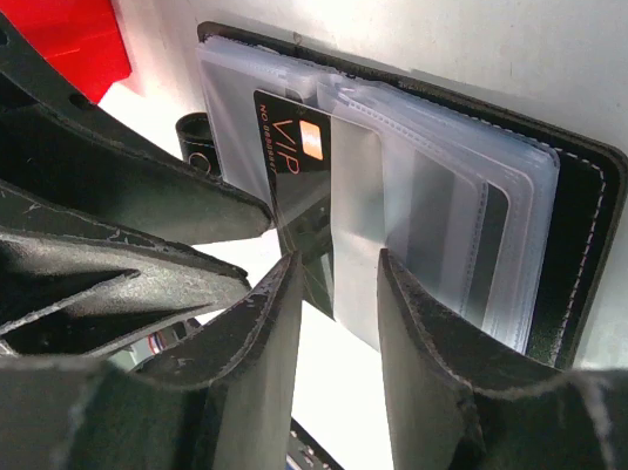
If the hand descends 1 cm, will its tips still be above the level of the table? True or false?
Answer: True
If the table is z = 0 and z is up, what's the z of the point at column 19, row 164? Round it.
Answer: Approx. 8 cm
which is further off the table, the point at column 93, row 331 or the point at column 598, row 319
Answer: The point at column 93, row 331
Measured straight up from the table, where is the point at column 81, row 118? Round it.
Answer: Approx. 5 cm
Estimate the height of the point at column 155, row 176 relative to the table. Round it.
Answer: Approx. 4 cm
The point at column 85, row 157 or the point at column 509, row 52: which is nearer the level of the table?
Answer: The point at column 509, row 52
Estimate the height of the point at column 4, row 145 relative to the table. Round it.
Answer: Approx. 8 cm
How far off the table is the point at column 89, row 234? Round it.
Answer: Approx. 7 cm
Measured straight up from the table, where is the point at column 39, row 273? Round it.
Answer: Approx. 9 cm
